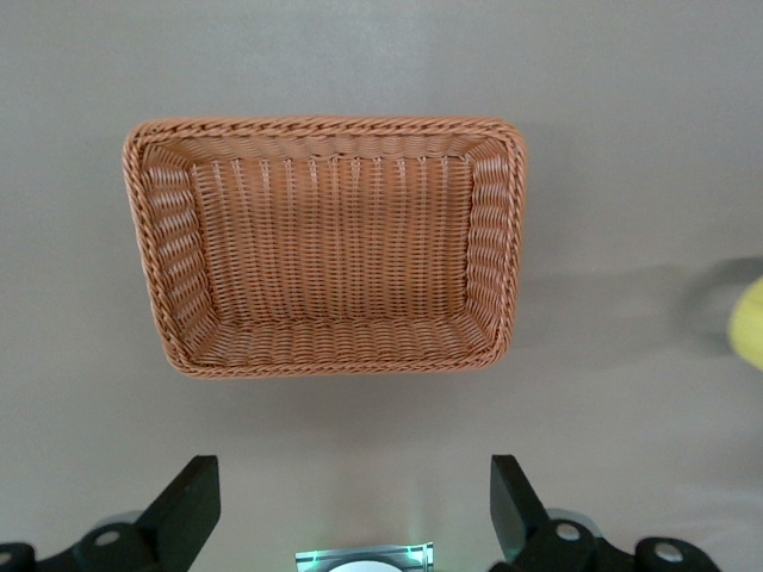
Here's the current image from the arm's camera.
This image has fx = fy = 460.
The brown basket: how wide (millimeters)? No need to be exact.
241 mm
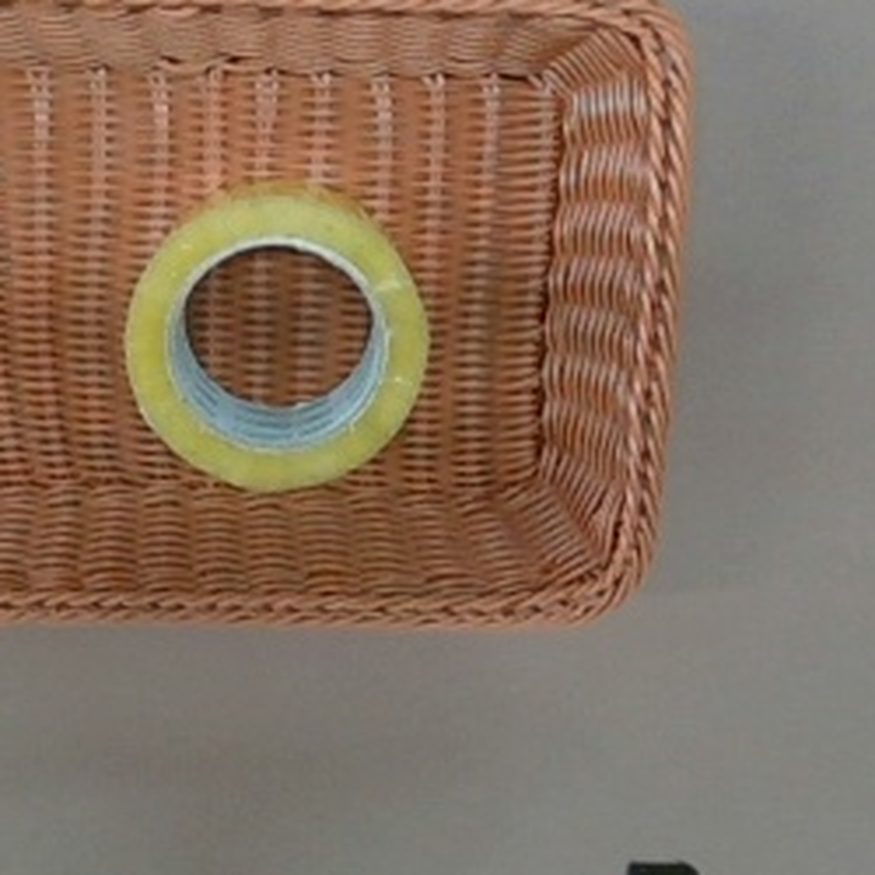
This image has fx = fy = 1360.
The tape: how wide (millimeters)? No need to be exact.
113 mm
